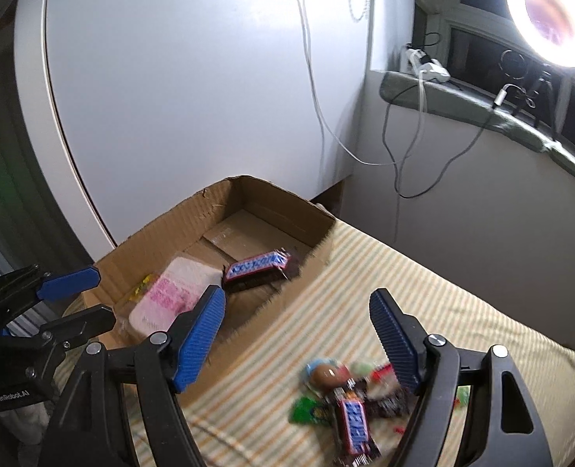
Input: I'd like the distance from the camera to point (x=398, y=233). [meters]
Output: roughly 0.671m
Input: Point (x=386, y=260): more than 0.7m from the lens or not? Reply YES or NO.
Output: NO
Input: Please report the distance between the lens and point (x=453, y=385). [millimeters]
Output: roughly 46mm
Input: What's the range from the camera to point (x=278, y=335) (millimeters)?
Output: roughly 228mm
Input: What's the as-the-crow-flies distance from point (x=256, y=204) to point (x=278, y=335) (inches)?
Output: roughly 7.4in
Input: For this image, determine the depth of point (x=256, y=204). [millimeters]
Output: roughly 346mm
